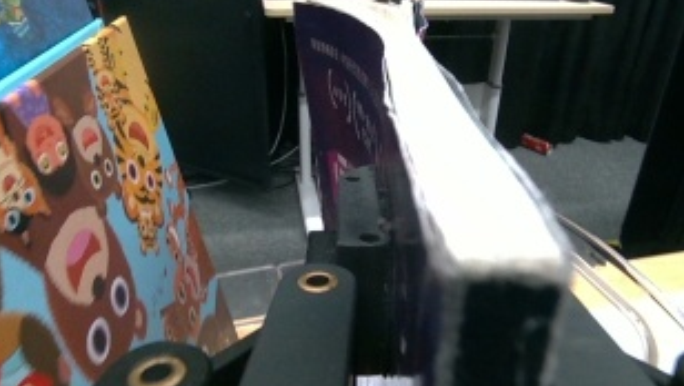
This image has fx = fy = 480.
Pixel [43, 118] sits 120 mm from the camera.
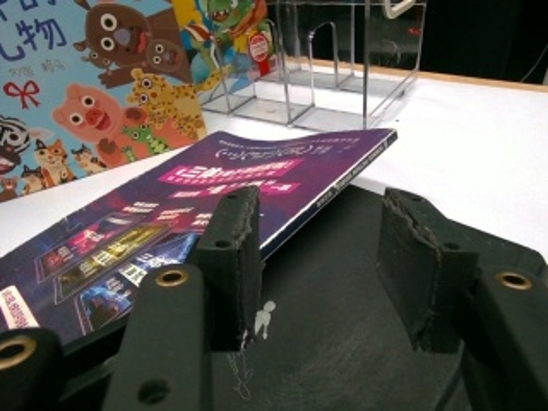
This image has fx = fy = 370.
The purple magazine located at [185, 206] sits 236 mm from the camera.
